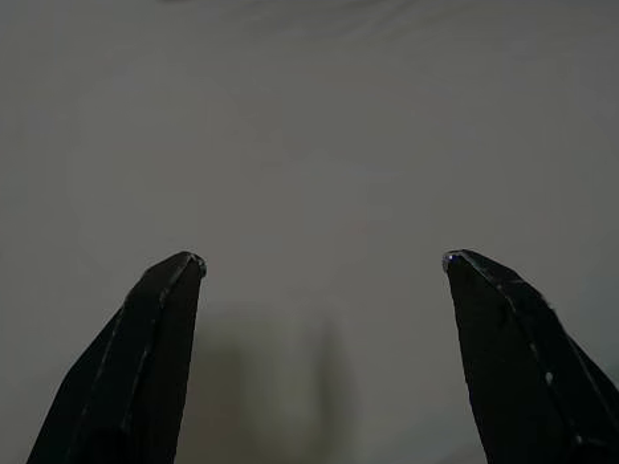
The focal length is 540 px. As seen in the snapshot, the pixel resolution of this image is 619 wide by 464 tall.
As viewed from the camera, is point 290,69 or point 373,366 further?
point 290,69

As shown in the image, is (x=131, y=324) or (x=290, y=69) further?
(x=290, y=69)

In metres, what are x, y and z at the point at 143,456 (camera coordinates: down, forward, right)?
(0.030, 0.073, -0.022)

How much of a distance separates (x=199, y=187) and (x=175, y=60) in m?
0.092

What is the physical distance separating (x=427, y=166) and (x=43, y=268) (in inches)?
8.47

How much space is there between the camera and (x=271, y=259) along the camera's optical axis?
0.913ft

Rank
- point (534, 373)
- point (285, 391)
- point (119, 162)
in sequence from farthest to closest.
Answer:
point (119, 162), point (285, 391), point (534, 373)

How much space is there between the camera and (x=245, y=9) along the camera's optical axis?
34.3cm

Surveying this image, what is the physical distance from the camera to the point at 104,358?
0.249 feet

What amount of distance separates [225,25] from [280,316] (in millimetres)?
191

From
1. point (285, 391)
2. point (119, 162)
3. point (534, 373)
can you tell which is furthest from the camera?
point (119, 162)

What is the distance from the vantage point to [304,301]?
0.882 ft

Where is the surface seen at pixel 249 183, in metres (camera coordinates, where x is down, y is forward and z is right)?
(-0.026, 0.295, -0.033)

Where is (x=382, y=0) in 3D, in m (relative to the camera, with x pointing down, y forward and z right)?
(-0.146, 0.338, 0.046)

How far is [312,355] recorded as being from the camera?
0.853 feet

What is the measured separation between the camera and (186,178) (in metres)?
0.301

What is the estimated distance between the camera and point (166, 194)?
298 mm

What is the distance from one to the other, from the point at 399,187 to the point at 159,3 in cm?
20.6

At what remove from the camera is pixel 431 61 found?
319 millimetres

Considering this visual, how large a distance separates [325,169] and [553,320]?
21.9 cm

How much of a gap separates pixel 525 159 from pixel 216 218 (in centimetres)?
16.8

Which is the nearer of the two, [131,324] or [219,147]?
[131,324]

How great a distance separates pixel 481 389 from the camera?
96 mm
